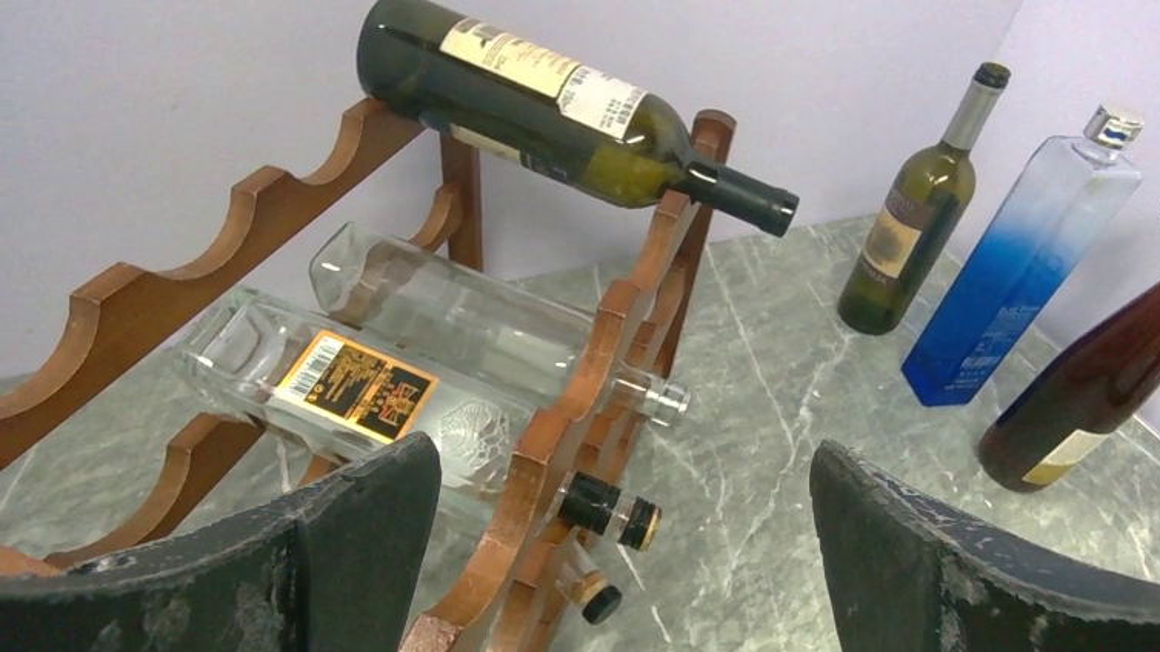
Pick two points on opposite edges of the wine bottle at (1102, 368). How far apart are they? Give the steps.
Physical size ≈ 6.7 cm
Opposite edges: (1076, 342), (1139, 405)
Size in the image = √((1139 − 1076)² + (405 − 342)²) = 89 px
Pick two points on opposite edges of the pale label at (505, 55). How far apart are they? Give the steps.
Physical size ≈ 7.7 cm
Opposite edges: (450, 32), (565, 80)
Size in the image = √((565 − 450)² + (80 − 32)²) = 125 px
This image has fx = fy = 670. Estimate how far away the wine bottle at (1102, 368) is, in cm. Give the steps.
Depth = focal length × physical size ÷ size in the image = 670 × 6.7 ÷ 89 = 50.4 cm
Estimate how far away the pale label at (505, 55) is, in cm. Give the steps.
Depth = focal length × physical size ÷ size in the image = 670 × 7.7 ÷ 125 = 41.3 cm
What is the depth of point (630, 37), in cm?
60.2
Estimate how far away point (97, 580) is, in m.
0.069
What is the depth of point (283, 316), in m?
0.376
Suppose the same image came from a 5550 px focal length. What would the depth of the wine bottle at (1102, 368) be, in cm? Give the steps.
Depth = focal length × physical size ÷ size in the image = 5550 × 6.7 ÷ 89 = 417.8 cm
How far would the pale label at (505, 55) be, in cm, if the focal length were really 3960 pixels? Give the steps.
Depth = focal length × physical size ÷ size in the image = 3960 × 7.7 ÷ 125 = 243.9 cm
